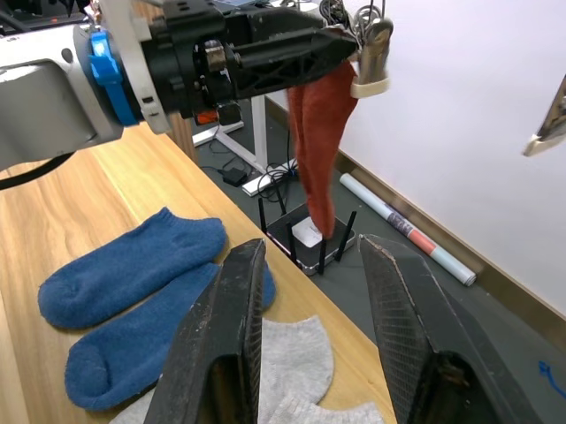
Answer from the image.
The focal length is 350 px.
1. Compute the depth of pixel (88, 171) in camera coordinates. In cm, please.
Around 48.7 cm.
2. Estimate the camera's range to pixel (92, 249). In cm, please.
Around 38.6 cm.
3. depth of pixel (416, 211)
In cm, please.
Around 115.5 cm.
